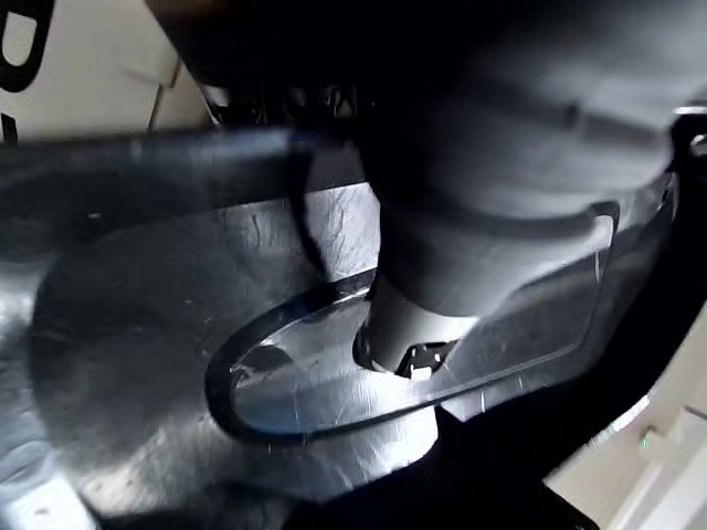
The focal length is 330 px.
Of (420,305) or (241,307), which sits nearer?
(420,305)

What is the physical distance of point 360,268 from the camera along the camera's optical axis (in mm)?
127

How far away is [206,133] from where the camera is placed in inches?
3.59

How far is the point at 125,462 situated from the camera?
0.113 metres

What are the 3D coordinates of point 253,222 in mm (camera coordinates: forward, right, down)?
(109, -37, -16)

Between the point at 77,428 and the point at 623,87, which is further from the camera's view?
the point at 77,428

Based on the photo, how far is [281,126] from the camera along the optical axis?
98 millimetres

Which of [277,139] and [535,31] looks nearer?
[535,31]

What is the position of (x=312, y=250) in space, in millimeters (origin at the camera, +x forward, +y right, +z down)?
(118, -19, -8)

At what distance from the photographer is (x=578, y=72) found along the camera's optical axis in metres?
0.071

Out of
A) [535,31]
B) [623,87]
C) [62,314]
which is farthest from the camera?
[62,314]

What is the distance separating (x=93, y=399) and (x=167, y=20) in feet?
0.399

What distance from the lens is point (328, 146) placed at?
10.3cm

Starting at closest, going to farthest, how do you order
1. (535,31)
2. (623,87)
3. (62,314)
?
1. (623,87)
2. (535,31)
3. (62,314)

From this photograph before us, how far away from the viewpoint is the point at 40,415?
9.9 cm

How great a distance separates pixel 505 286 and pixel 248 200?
0.080 metres

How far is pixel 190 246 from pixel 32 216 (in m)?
0.037

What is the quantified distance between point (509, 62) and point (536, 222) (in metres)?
0.045

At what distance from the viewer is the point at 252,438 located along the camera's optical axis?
0.131 m

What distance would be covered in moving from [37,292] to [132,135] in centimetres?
5.2

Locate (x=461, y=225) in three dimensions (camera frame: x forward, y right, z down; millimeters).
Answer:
(66, 19, -9)

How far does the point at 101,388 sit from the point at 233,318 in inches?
1.77

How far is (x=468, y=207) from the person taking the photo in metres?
0.063
